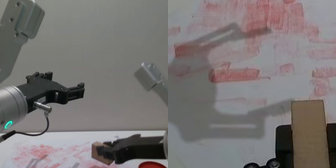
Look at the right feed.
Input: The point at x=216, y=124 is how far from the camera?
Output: 10.1 in
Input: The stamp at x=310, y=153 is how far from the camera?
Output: 6.1 in
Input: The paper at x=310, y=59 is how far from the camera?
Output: 10.7 in
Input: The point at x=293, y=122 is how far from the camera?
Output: 6.5 in
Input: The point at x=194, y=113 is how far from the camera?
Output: 10.4 in
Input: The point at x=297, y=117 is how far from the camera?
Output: 6.6 in
